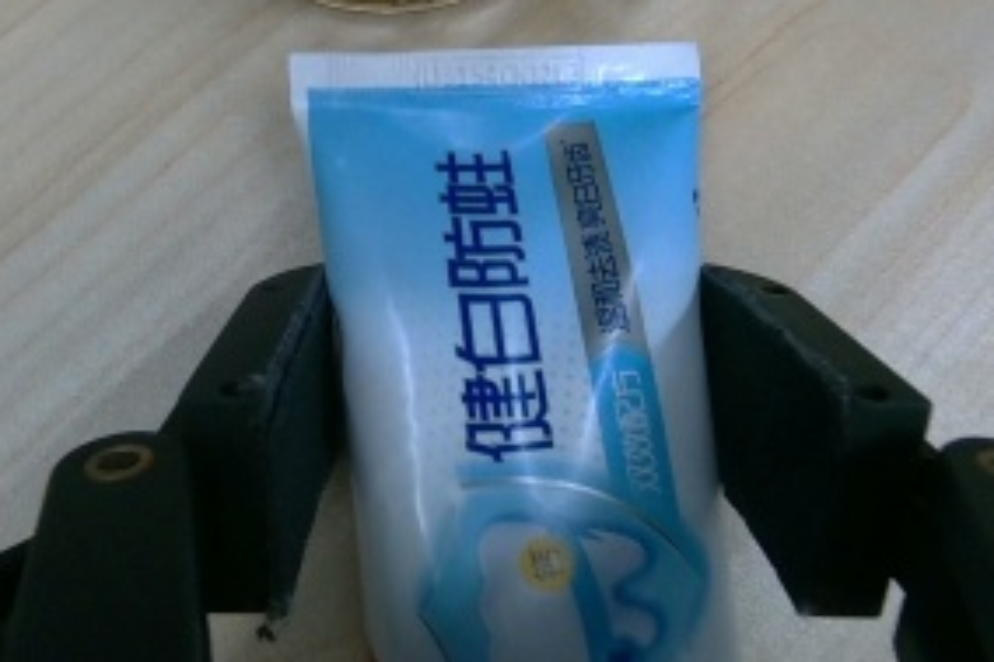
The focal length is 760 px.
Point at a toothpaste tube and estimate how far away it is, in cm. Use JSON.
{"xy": [502, 159], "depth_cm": 10.1}
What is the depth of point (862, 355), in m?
0.072
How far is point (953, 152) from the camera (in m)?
0.117
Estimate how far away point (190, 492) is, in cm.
6.2
